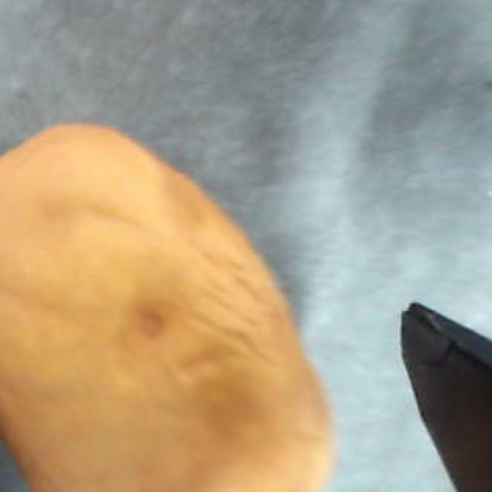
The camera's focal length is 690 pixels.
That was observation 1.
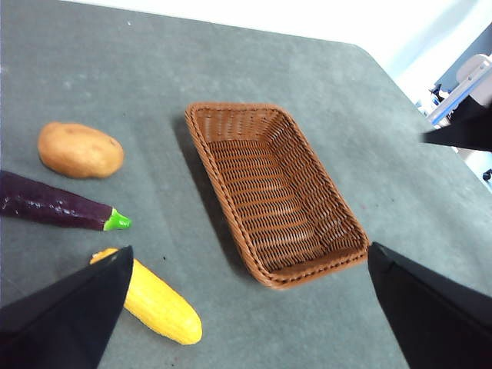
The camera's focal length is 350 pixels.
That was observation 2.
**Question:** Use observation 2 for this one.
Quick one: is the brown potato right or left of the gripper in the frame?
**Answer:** left

